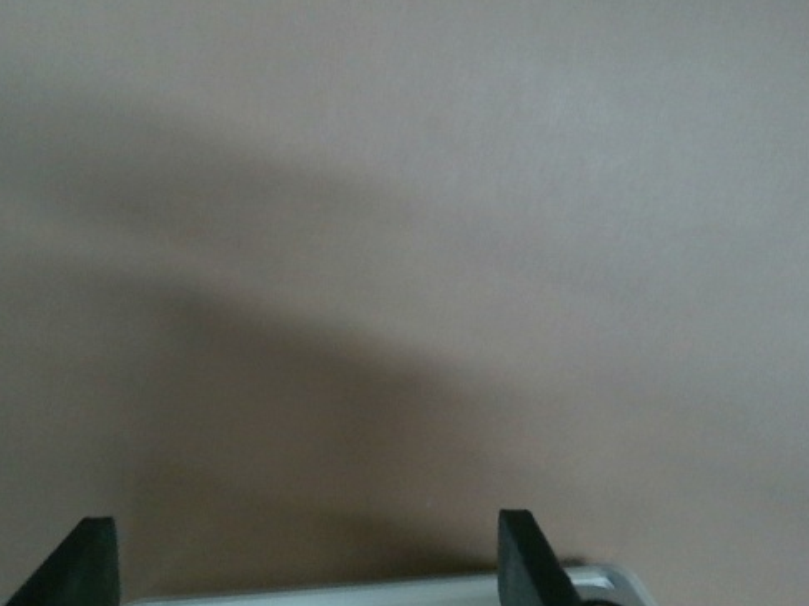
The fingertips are 17cm off the table.
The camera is 32cm above the table.
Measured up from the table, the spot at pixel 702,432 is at 0cm.
